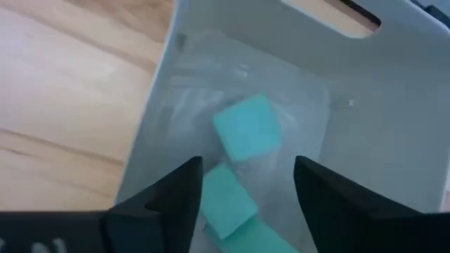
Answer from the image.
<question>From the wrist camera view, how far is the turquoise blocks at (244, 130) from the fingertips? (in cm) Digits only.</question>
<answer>3.3</answer>
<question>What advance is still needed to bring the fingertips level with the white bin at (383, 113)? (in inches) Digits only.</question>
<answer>2.1</answer>
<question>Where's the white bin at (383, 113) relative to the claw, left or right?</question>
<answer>right</answer>
